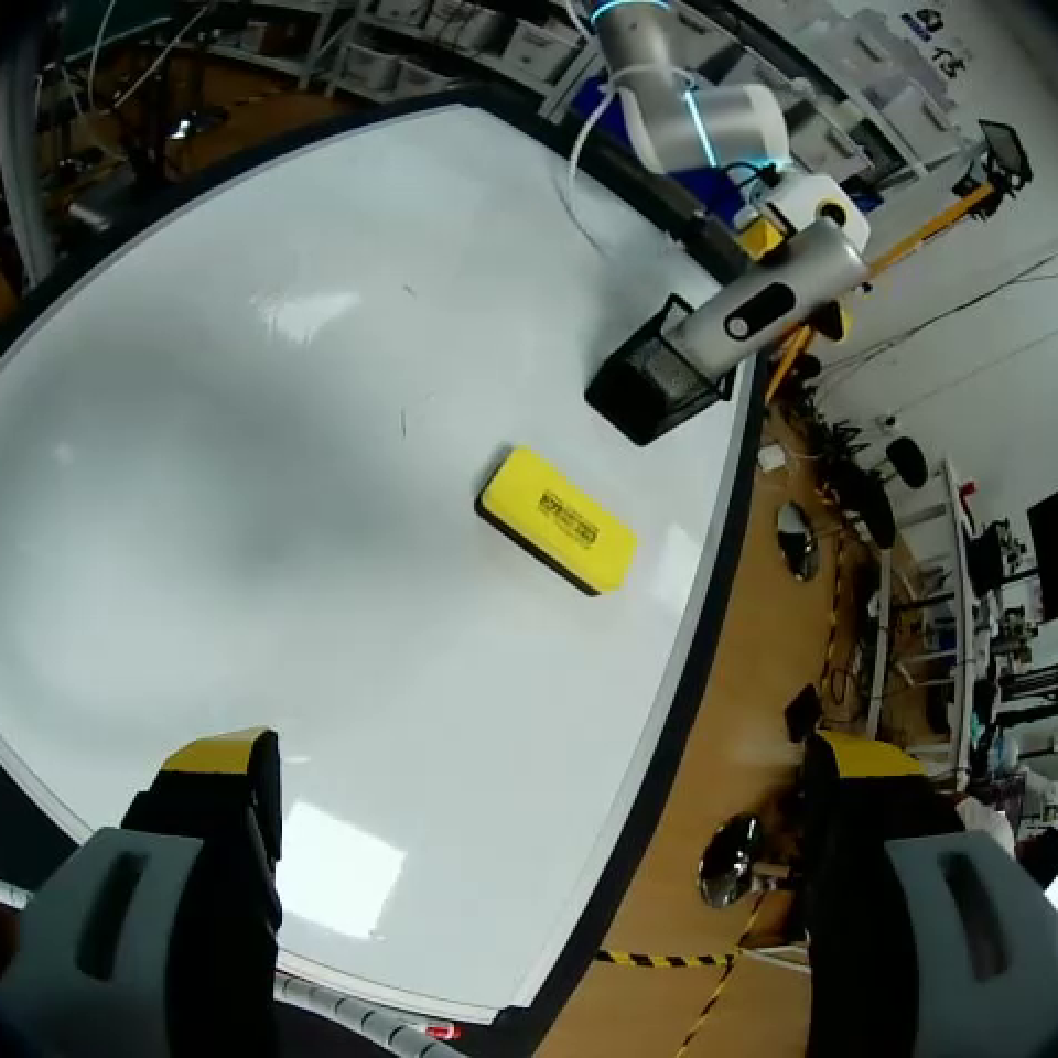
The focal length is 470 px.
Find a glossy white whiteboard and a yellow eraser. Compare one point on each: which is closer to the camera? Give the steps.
Glossy white whiteboard: at (190, 523), depth ≈ 20.9 cm
Yellow eraser: at (527, 497), depth ≈ 29.0 cm
Depths: 20.9 < 29.0
Closer: glossy white whiteboard
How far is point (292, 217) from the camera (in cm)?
28.7
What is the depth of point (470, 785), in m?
0.247
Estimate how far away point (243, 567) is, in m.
0.220
